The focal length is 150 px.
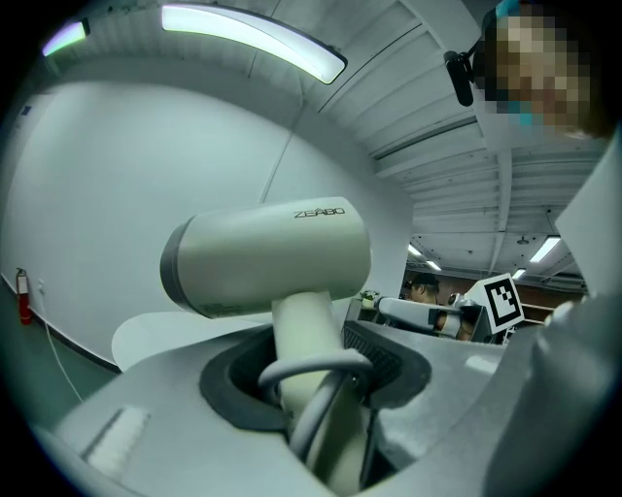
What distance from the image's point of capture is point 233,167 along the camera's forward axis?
77.4 centimetres

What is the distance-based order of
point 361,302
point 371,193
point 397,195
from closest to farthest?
1. point 361,302
2. point 371,193
3. point 397,195

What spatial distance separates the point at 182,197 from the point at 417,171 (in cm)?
205.3

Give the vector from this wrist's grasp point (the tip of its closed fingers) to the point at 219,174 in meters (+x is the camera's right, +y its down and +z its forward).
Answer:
(-0.563, -0.499, 0.627)

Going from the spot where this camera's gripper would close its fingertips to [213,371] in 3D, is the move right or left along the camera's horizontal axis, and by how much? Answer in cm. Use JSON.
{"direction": "left", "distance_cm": 5.0}

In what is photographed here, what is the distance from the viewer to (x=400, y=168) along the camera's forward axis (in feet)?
3.794

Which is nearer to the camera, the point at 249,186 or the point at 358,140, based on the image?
the point at 249,186

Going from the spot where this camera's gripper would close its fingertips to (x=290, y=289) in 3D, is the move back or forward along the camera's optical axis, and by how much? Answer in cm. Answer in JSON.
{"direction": "back", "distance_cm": 2.0}

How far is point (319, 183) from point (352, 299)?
101.6 cm

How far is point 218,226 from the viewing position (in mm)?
90

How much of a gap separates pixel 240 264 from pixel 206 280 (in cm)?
2.7

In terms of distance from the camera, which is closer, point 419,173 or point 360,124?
point 360,124

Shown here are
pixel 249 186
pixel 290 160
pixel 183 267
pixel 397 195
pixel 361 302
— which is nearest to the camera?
pixel 183 267

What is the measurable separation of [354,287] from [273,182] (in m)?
0.965

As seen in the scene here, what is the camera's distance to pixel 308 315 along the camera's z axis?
0.080 m

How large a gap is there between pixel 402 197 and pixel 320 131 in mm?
1254

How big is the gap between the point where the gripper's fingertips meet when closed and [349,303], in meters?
1.255

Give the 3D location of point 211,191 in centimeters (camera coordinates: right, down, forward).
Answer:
(-58.6, -33.2, 72.5)

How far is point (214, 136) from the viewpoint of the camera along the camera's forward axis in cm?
69.3

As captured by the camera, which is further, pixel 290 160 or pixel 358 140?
pixel 358 140

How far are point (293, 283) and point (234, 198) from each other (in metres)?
0.896

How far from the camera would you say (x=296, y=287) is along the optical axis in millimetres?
90

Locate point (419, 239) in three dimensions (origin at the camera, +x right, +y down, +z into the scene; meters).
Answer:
(2.242, -0.194, 2.671)

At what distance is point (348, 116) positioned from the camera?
1.009 metres

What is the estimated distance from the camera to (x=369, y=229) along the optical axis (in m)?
1.330

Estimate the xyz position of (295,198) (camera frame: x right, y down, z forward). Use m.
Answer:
(-0.111, -0.346, 0.977)

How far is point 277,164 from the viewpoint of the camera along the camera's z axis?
900 mm
